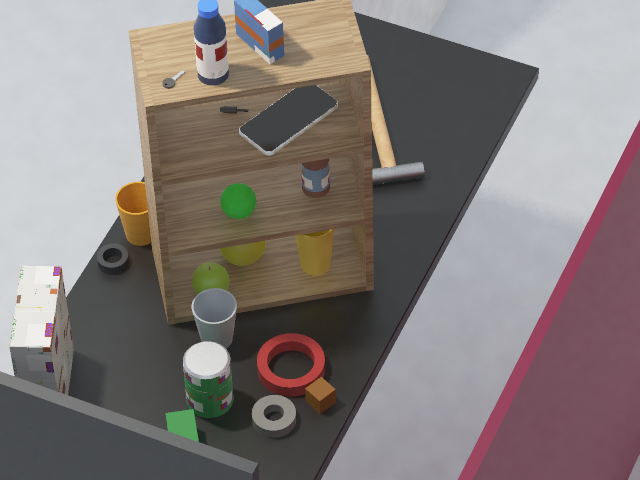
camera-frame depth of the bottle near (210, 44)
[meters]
4.15 meters
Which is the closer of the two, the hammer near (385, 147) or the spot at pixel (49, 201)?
the hammer near (385, 147)
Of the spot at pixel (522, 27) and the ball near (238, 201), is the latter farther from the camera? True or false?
false
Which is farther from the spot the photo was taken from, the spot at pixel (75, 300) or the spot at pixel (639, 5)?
the spot at pixel (639, 5)
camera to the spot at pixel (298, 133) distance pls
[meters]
4.37 meters
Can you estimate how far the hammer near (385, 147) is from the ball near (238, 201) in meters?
0.43 meters
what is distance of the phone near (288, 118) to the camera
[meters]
4.39 meters
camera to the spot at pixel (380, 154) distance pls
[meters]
4.79 meters
